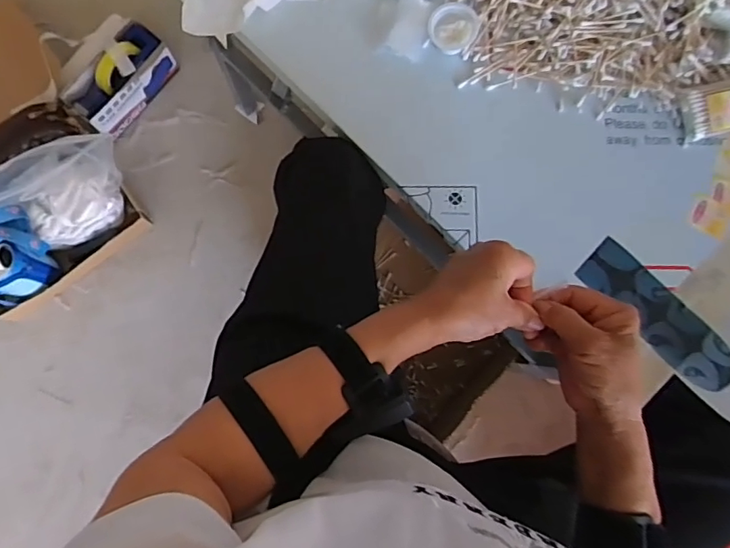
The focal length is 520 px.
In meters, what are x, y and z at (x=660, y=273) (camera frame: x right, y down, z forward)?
(0.320, 0.000, 0.580)

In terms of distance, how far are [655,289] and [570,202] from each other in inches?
8.33

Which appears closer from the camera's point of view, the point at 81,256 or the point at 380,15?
the point at 380,15

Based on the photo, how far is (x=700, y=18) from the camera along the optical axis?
1.894ft

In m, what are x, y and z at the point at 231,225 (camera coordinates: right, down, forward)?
(-0.258, -0.093, 0.999)

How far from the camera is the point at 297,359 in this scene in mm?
366

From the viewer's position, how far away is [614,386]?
385 mm

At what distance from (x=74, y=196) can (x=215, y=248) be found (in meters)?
0.256

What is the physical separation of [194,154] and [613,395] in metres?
0.910

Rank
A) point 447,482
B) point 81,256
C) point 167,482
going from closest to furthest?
point 167,482 → point 447,482 → point 81,256

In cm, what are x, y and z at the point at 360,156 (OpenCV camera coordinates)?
(-0.5, -13.2, 58.8)

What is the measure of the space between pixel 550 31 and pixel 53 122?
797mm

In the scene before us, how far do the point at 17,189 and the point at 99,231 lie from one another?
0.573 ft

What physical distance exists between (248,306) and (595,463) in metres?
0.336

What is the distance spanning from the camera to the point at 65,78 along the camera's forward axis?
0.967 m

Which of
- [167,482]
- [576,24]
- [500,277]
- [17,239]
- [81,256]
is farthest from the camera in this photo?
[81,256]

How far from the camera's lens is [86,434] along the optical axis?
0.941 meters

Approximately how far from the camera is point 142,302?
38.82 inches

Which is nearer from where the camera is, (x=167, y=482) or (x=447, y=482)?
(x=167, y=482)

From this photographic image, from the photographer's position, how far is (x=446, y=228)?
57.2cm

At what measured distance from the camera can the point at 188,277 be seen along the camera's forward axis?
0.992 meters

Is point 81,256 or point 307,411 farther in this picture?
point 81,256

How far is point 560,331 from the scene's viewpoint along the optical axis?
0.414 m
